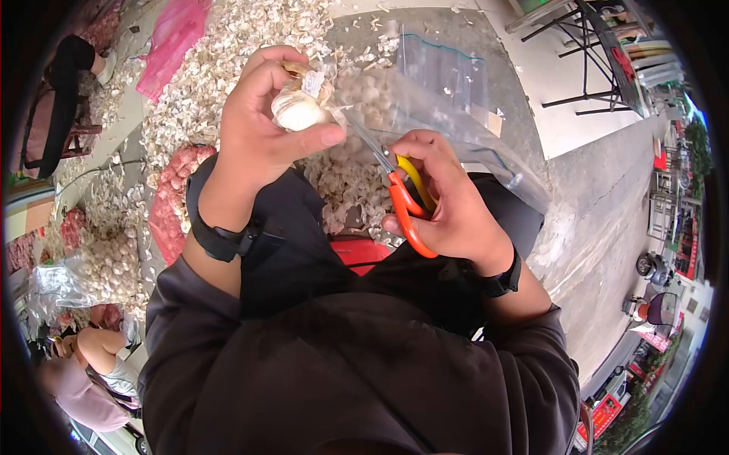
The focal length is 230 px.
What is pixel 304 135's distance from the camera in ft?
0.487

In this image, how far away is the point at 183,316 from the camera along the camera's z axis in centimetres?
18.3

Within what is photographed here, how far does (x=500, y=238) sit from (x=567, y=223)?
1183 millimetres

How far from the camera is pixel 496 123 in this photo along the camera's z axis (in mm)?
741

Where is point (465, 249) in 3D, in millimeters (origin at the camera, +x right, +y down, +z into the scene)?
(97, 23, 210)

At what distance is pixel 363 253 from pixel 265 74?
2.017ft

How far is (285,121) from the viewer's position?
0.472ft

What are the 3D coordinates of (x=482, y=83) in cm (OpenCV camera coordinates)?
(46.5, -55.9, 70.2)

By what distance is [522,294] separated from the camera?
9.56 inches

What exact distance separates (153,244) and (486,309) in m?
1.123

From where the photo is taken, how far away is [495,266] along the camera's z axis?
221mm

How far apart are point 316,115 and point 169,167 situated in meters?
0.784

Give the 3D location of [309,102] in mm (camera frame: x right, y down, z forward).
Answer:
(-37, -84, 140)

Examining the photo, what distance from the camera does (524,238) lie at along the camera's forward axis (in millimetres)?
293

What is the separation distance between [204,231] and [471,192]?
9.98 inches

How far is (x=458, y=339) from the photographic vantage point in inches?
8.23

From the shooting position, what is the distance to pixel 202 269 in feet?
0.660

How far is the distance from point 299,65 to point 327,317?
257 millimetres
